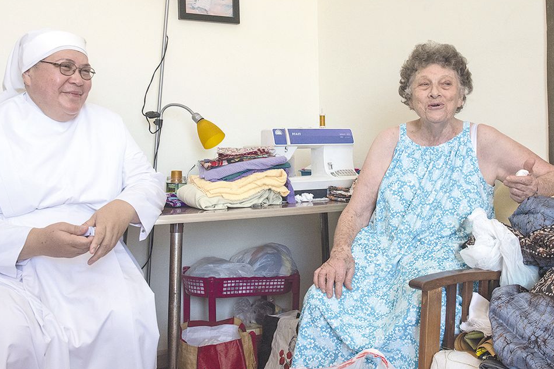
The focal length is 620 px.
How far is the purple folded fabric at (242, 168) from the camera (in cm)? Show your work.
Opposite edges: (198, 175), (287, 162)
Actual span ≈ 35.5 cm
Span in the image = sqrt((287 - 198)^2 + (175 - 162)^2) = 90 px
Distance = focal length * actual span / span in the image = 620 * 35.5 / 90 = 244.6 cm
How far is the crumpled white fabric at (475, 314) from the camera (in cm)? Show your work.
Opposite edges: (476, 292), (476, 331)
Actual span ≈ 10.4 cm
Span in the image = 331 - 292 = 39 px
Distance = focal length * actual span / span in the image = 620 * 10.4 / 39 = 165.3 cm
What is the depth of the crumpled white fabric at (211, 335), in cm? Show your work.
Opposite edges: (181, 338), (239, 333)
Actual span ≈ 23.2 cm
Span in the image = sqrt((239 - 181)^2 + (338 - 333)^2) = 58 px
Distance = focal length * actual span / span in the image = 620 * 23.2 / 58 = 248.0 cm
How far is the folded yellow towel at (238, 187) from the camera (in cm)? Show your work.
Opposite edges: (189, 182), (287, 174)
Actual span ≈ 38.0 cm
Span in the image = sqrt((287 - 189)^2 + (182 - 174)^2) = 98 px
Distance = focal length * actual span / span in the image = 620 * 38.0 / 98 = 240.4 cm
